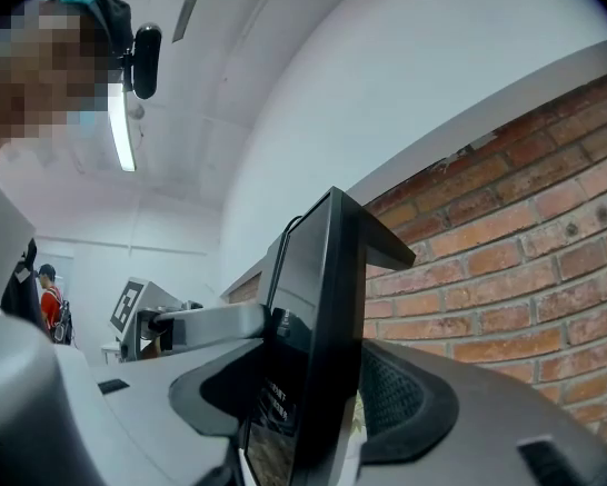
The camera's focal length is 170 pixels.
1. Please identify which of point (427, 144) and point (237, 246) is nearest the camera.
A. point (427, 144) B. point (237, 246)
A
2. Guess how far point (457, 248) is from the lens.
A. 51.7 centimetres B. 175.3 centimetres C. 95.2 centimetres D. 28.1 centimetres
D
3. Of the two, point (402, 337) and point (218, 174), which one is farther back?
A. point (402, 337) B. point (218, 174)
B
